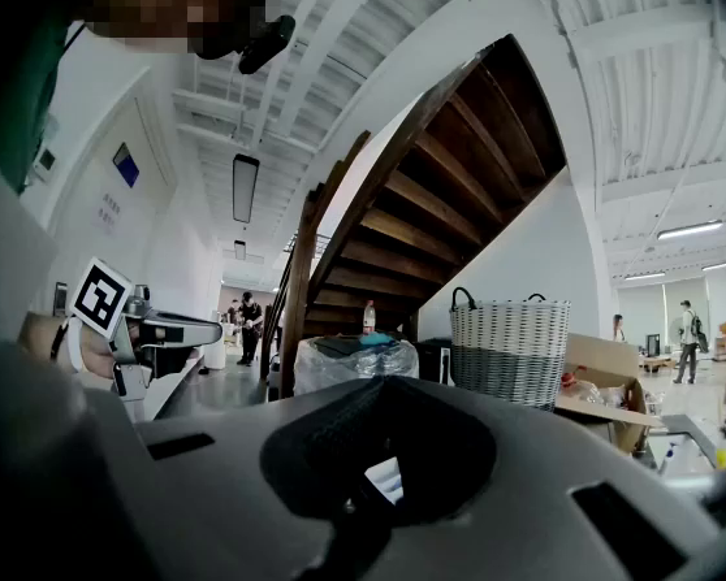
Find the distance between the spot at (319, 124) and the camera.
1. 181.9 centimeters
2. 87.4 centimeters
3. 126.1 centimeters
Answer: 3. 126.1 centimeters
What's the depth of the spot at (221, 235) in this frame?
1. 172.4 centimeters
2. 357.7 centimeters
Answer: 2. 357.7 centimeters
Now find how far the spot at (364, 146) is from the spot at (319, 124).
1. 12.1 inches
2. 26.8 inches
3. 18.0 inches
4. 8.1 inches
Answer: 3. 18.0 inches
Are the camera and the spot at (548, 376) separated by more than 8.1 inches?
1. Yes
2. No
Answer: 1. Yes
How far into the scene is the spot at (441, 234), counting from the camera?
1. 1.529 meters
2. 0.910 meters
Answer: 1. 1.529 meters
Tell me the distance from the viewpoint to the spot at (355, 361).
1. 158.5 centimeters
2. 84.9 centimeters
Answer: 2. 84.9 centimeters
